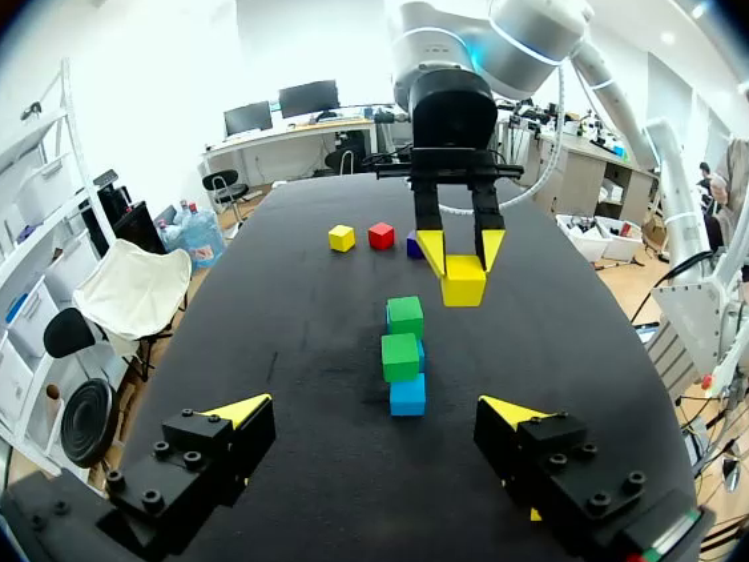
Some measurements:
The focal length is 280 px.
**Question:** Is the yellow cube seen at column 462, row 285 nearer to the camera than the red cube seen at column 382, row 235, or the other way round?
**Answer:** The yellow cube is closer.

**Question:** Determine the physical width of the green cube seen at column 401, row 352. (Unit: meters)
**Answer:** About 0.030 m.

**Question:** Would you mind estimating how wide the bright blue cube seen at column 406, row 392 is? (Unit: meters)
**Answer:** Something like 0.030 m.

**Question:** What's the range from the camera to the bright blue cube seen at column 406, row 392? (Unit: meters)
**Answer:** It's about 0.233 m away.

**Question:** Say the depth of the green cube seen at column 401, row 352. (Unit: meters)
**Answer:** The green cube seen at column 401, row 352 sits about 0.232 m away.

